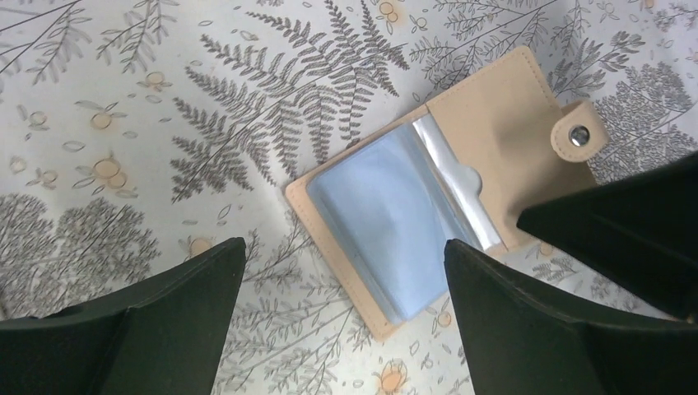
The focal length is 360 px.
> how far is the tan cover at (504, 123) off the gripper centerline, left or right?
a. 8.7 cm to the left
b. 8.7 cm to the right
b. 8.7 cm to the right
> how much distance between gripper fingers and the card holder at (519, 139)
a. 27.7 cm
b. 18.0 cm
c. 11.7 cm
d. 7.6 cm
c. 11.7 cm
> Question for the scene: gripper goes 10 cm ahead in its facing direction — is the tan cover still beyond it?
a. Yes
b. No
b. No
